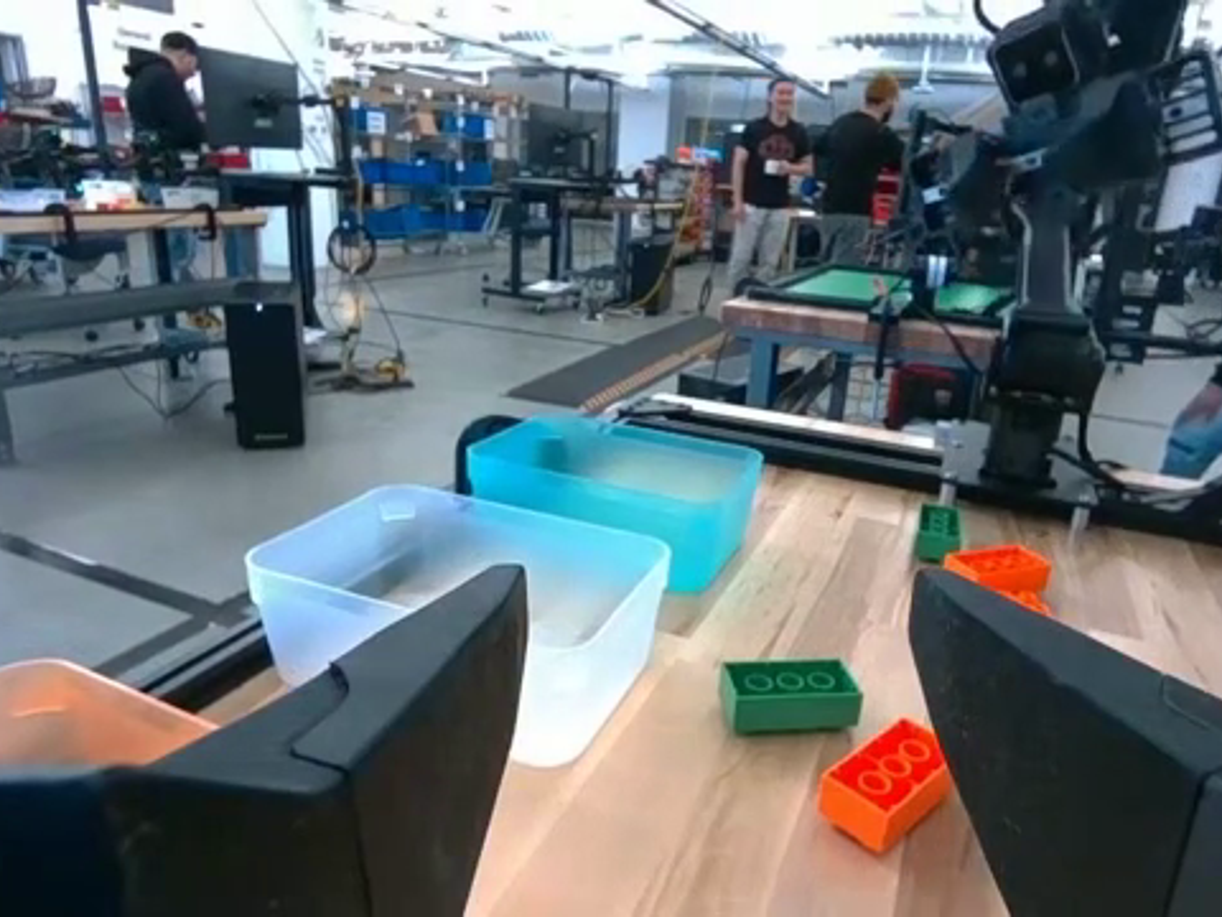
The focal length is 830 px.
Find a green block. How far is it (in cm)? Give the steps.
Location: (787, 696)
Edges: (721, 696), (861, 696)
Size in the image = 861 - 721 = 140 px
Physical size ≈ 6.7 cm
Depth = focal length × physical size / size in the image = 830 × 6.7 / 140 = 39.7 cm
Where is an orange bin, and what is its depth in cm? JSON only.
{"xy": [884, 788], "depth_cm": 33.5}
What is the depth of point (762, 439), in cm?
79.9
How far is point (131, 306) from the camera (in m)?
3.014
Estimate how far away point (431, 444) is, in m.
3.181
